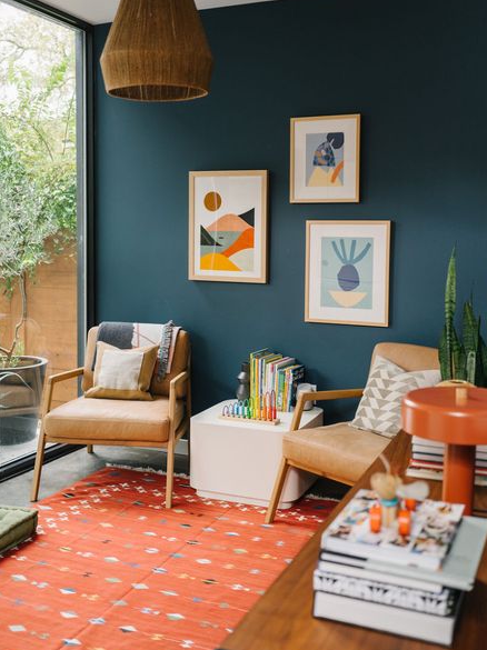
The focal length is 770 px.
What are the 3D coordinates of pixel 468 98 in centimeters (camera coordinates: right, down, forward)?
(117, -118, 399)

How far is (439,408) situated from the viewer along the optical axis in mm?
1791

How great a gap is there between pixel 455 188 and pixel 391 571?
2.98 m

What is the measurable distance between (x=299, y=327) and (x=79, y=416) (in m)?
1.35

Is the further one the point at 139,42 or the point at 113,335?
the point at 113,335

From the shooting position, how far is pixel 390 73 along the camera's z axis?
4.13 meters

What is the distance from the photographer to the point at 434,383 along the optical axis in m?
3.77

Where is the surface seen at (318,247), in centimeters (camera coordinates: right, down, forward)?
(42, -44, 435)

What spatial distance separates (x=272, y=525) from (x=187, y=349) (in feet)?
4.20

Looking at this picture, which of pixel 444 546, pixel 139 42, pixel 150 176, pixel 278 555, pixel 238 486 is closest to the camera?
pixel 444 546

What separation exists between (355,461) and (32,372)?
2.10 meters

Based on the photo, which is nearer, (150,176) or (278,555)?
(278,555)

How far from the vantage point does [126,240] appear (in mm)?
4919

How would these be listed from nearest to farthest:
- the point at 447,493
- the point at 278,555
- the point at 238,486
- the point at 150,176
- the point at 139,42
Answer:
1. the point at 447,493
2. the point at 139,42
3. the point at 278,555
4. the point at 238,486
5. the point at 150,176

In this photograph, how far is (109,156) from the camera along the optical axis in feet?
16.1

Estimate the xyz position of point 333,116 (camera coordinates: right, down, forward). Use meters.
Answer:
(0.50, -1.16, 4.24)

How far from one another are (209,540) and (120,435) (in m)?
0.77

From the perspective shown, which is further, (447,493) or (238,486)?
(238,486)

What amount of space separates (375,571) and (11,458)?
3418mm

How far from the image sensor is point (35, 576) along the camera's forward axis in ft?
10.4

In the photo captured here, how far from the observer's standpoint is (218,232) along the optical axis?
4.60 metres

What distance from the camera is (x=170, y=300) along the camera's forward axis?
4.81 m

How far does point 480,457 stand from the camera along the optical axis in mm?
2369
